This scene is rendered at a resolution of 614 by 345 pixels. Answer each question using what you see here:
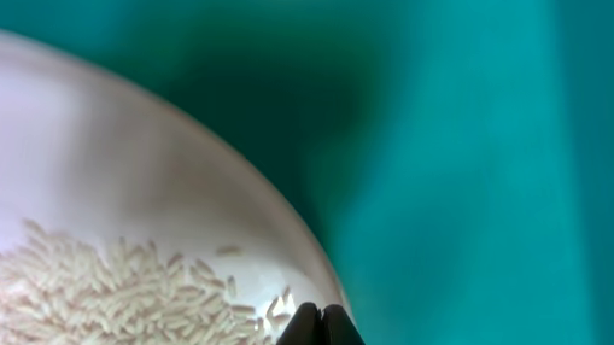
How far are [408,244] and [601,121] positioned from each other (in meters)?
0.07

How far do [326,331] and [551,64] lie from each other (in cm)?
9.4

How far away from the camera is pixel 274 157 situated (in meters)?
0.11

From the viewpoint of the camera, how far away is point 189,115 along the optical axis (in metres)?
0.10

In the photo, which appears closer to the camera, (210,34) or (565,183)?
(210,34)

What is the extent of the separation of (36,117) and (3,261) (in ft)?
0.13

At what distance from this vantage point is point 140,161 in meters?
0.10

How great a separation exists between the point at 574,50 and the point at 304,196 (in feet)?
0.28

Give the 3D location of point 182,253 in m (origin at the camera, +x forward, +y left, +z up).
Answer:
(0.110, 0.034, -0.023)

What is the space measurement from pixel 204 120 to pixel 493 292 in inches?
4.21

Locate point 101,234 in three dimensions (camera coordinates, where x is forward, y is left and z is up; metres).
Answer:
(0.106, 0.055, -0.017)

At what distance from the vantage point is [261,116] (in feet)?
0.34

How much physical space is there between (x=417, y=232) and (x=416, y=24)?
2.34 inches

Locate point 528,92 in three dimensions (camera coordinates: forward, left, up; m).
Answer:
(0.108, -0.063, 0.023)

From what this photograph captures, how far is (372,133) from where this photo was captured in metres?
0.11

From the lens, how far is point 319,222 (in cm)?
11.5

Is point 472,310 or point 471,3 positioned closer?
point 471,3

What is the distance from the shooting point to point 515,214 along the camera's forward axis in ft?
0.39

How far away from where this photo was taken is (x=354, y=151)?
0.359 ft

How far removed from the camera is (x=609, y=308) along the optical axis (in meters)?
0.14
